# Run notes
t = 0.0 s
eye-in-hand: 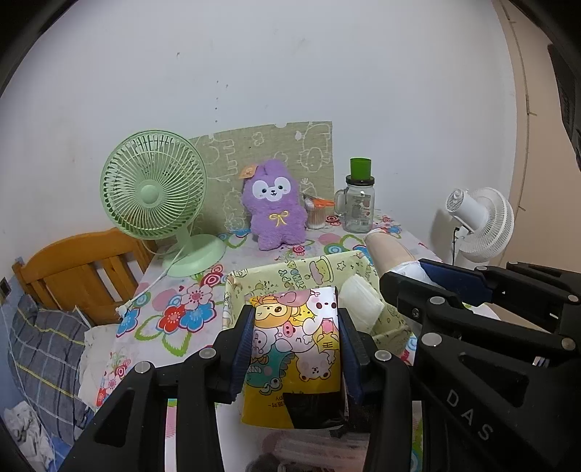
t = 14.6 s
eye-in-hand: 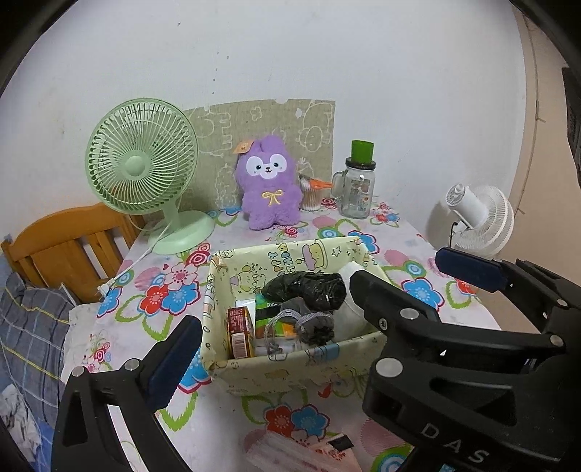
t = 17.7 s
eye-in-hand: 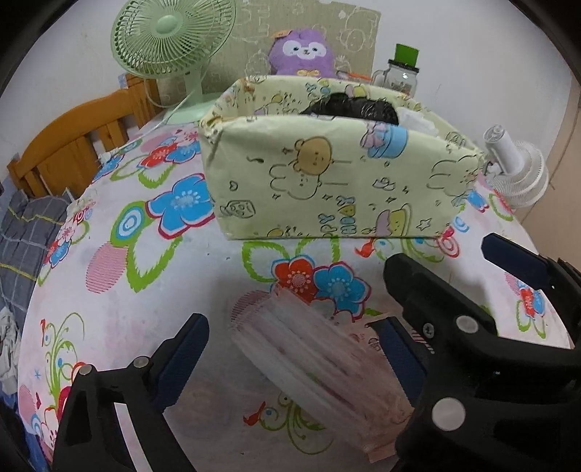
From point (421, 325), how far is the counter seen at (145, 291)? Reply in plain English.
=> The distance separating point (421, 325) and the counter seen at (145, 291) is roughly 6.9 inches.
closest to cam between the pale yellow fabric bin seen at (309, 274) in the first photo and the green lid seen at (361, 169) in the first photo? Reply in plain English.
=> When the pale yellow fabric bin seen at (309, 274) in the first photo and the green lid seen at (361, 169) in the first photo are compared by distance to the camera, the closer is the pale yellow fabric bin.
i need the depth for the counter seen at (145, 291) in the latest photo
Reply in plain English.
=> The photo places the counter seen at (145, 291) in the latest photo at a depth of 5.6 inches.
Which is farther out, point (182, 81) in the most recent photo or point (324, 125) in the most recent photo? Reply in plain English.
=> Between point (182, 81) in the most recent photo and point (324, 125) in the most recent photo, the object deeper in the scene is point (182, 81) in the most recent photo.
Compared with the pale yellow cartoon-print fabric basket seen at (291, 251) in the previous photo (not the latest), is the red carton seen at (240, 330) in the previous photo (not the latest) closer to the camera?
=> yes
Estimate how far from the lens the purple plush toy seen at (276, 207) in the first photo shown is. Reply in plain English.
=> The depth of the purple plush toy seen at (276, 207) in the first photo shown is 19.7 inches.
